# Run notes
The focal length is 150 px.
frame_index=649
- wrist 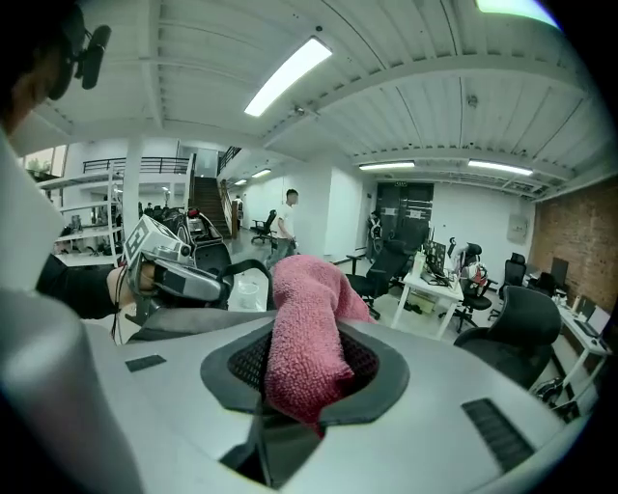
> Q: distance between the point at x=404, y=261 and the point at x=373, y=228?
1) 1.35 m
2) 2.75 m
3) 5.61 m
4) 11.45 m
2)
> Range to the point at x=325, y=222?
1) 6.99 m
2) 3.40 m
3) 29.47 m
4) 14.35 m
2)
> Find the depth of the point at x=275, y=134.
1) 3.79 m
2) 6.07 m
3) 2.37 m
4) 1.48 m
3)
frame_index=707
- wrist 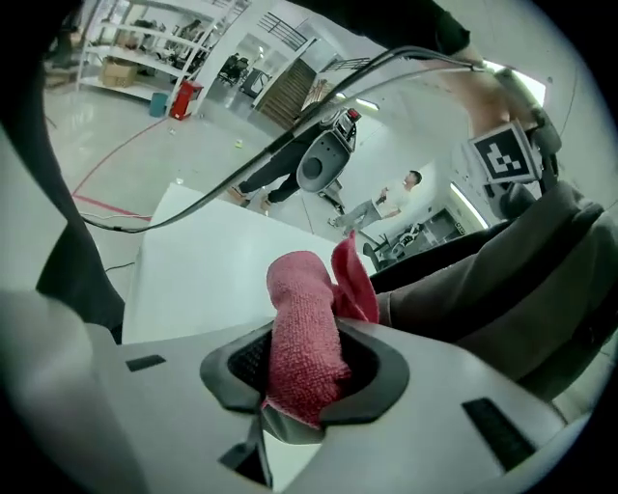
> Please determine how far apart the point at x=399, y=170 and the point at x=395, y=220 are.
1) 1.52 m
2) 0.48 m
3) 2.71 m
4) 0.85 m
1)
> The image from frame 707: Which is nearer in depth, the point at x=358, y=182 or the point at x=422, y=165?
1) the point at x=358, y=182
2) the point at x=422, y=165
2)
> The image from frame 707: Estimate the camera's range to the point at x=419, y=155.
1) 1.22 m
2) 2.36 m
2)
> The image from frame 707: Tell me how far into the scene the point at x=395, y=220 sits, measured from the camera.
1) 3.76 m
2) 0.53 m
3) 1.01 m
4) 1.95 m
1)
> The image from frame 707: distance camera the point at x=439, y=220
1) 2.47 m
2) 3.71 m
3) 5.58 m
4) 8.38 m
2)
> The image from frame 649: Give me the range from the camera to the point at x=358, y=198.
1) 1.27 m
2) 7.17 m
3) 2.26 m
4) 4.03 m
4)
